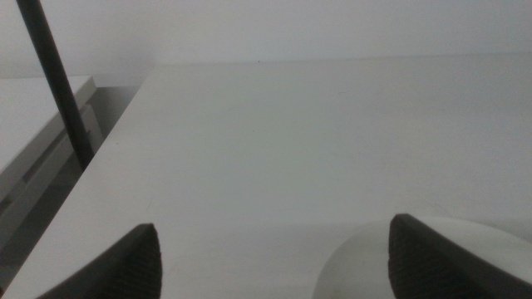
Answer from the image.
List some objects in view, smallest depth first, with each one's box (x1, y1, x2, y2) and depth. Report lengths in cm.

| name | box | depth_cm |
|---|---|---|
| white round plate | [313, 218, 532, 299] | 26.4 |
| black pole | [17, 0, 94, 170] | 37.1 |

